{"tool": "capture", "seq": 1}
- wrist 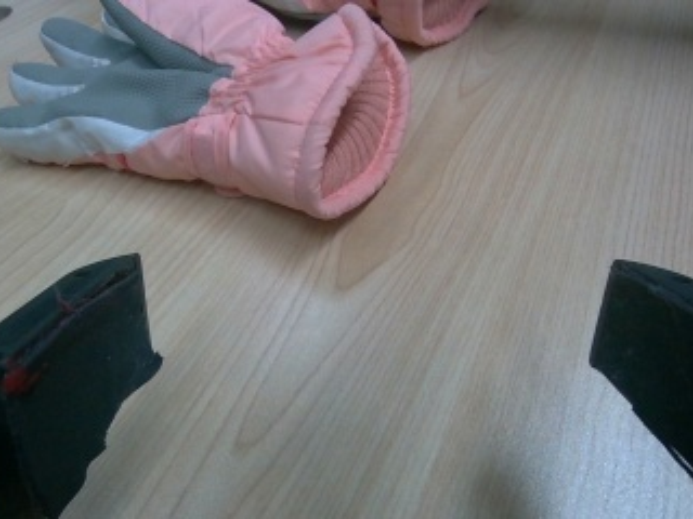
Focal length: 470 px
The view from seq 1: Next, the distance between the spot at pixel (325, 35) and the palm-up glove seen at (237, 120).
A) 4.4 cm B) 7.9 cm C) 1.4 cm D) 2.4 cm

A) 4.4 cm

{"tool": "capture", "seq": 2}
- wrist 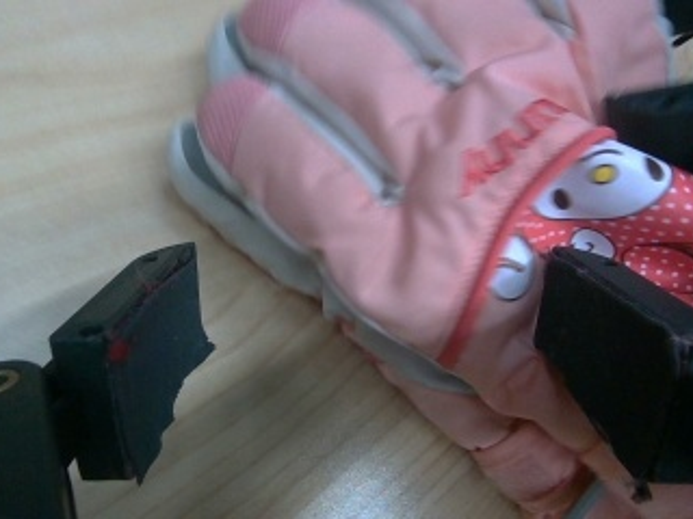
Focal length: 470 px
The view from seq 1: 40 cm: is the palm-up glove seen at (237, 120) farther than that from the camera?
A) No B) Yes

A) No

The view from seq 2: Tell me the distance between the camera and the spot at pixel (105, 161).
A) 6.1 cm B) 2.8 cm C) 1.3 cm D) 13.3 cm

D) 13.3 cm

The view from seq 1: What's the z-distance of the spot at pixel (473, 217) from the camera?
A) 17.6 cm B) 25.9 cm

A) 17.6 cm

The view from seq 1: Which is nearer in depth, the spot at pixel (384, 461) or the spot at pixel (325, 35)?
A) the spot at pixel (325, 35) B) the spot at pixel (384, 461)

B) the spot at pixel (384, 461)

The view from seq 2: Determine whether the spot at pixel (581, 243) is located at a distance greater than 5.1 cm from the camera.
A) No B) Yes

B) Yes

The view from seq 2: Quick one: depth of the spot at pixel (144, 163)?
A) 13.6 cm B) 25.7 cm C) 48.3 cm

A) 13.6 cm

